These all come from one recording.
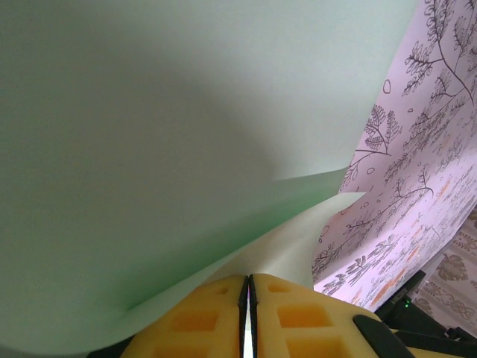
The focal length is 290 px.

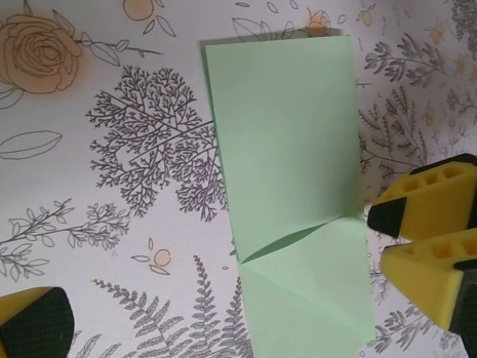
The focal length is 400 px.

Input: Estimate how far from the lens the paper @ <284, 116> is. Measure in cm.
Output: 21
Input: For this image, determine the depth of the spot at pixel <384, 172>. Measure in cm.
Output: 27
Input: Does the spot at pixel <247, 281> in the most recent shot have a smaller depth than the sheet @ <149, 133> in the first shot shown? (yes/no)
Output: no
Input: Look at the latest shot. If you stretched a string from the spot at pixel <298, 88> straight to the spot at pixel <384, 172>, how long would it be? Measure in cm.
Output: 10
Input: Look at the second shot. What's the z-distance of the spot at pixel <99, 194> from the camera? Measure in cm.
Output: 15
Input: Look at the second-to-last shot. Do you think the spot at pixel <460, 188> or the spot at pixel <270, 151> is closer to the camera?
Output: spot at pixel <270, 151>
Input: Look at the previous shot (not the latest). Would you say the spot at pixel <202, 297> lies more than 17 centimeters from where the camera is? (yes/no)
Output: no
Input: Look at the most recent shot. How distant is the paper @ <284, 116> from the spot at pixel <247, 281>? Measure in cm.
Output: 9
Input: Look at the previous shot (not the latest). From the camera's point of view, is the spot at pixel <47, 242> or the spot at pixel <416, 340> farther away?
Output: spot at pixel <416, 340>
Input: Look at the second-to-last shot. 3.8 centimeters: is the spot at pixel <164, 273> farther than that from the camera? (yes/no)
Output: yes
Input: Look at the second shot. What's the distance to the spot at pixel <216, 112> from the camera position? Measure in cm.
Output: 18
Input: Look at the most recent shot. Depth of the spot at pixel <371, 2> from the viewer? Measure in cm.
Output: 24
